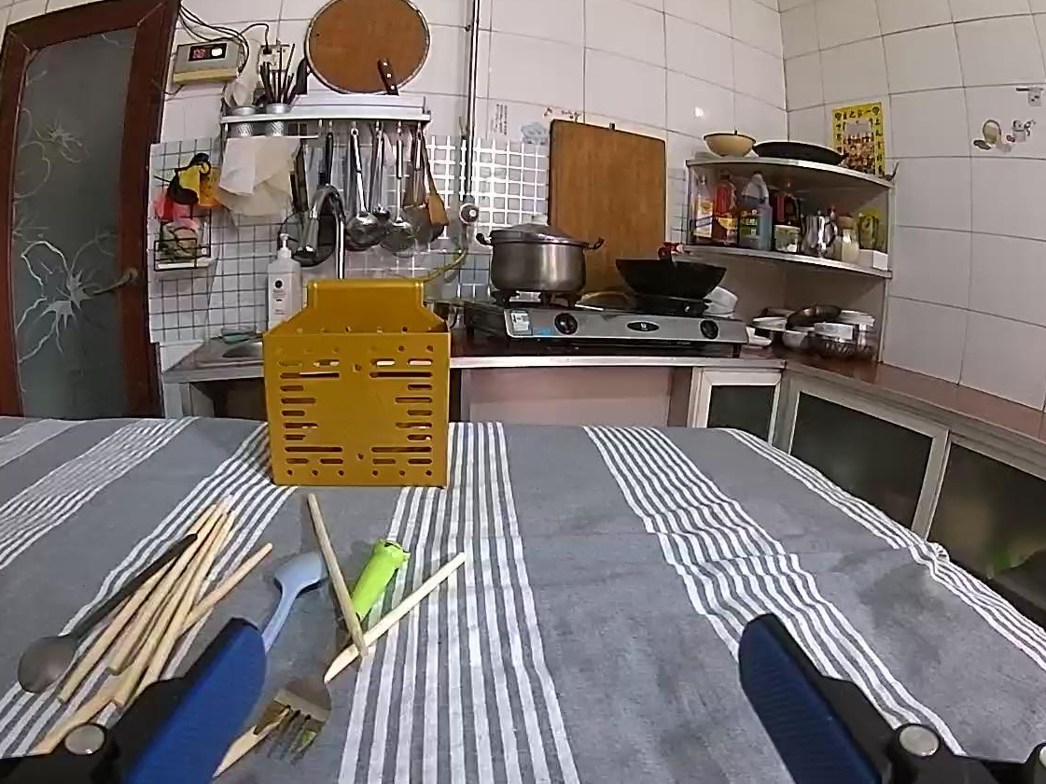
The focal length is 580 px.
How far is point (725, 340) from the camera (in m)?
1.435
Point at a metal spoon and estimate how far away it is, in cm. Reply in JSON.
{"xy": [48, 656], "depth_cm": 20.8}
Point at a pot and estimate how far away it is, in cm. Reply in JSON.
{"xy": [530, 257], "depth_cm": 134.5}
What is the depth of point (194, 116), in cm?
128.8
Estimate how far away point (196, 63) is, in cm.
119.9
